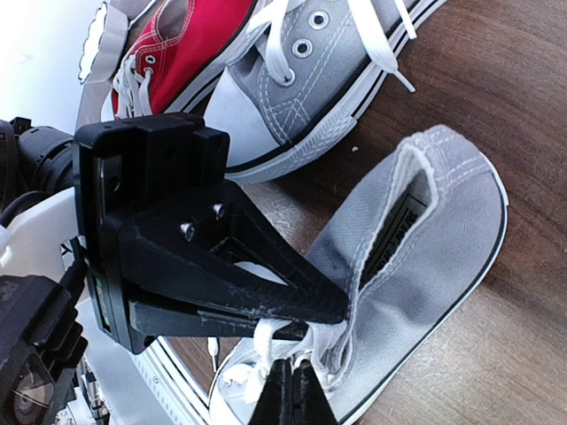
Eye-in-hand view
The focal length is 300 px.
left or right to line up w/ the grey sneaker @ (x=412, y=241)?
right

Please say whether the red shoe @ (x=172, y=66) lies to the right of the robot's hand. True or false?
False.

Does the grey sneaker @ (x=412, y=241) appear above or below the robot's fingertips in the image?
Above.

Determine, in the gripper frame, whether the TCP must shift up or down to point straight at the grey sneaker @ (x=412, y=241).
up

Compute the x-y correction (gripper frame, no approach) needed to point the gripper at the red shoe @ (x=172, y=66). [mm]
94 left / 108 up

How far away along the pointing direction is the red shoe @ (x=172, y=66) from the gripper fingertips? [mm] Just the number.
175

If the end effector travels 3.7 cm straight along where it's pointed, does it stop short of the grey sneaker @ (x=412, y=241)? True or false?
False.

